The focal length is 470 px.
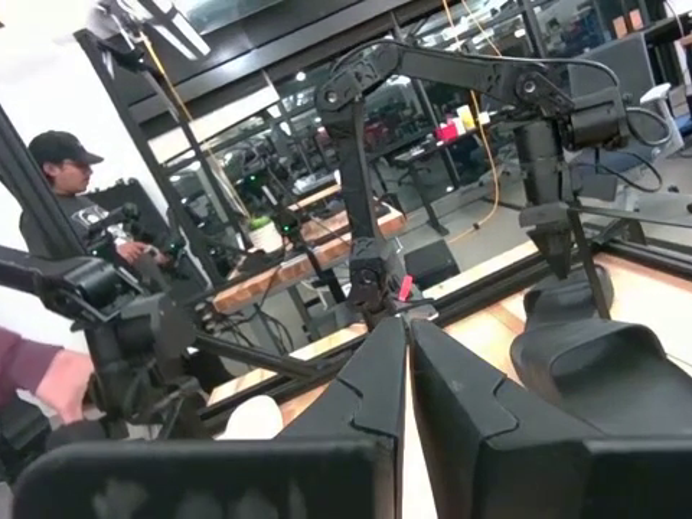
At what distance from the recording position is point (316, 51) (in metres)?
4.260

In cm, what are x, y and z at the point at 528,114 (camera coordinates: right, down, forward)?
(23.2, -18.4, 58.0)

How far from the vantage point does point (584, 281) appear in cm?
60.7

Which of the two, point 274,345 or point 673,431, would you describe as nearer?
point 673,431

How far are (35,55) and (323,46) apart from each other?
2219 millimetres

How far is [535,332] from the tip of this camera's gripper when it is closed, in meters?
0.378

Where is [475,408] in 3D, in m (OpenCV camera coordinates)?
(0.018, 0.021, 0.065)

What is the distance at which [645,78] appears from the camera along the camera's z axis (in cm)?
258.0

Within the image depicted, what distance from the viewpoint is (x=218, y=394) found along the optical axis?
0.875 metres

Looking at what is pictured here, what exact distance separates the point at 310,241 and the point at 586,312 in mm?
1378

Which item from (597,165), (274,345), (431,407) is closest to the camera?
(431,407)

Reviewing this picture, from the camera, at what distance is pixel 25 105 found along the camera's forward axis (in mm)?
3420

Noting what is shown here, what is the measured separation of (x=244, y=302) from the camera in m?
1.765

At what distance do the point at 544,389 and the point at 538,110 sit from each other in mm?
362

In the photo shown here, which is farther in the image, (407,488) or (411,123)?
(411,123)

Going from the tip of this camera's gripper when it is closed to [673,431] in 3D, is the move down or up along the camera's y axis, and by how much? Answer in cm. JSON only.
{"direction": "down", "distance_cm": 9.1}

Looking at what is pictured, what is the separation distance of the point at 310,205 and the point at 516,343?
1870 mm

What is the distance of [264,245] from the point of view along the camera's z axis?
7.190 feet

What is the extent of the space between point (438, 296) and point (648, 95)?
247.3 cm

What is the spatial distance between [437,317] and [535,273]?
17.3 cm

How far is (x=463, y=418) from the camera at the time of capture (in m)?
0.066

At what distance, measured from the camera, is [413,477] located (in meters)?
0.411

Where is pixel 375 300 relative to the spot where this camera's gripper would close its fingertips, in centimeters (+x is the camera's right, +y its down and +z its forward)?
(2.9, 4.5, 61.0)

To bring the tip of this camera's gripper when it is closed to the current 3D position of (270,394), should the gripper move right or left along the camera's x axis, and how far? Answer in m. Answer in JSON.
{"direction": "left", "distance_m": 0.136}

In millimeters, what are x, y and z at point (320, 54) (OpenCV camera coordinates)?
(-225, -1874, 4266)

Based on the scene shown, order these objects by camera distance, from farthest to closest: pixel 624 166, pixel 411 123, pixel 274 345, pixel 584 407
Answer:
pixel 411 123 → pixel 624 166 → pixel 274 345 → pixel 584 407
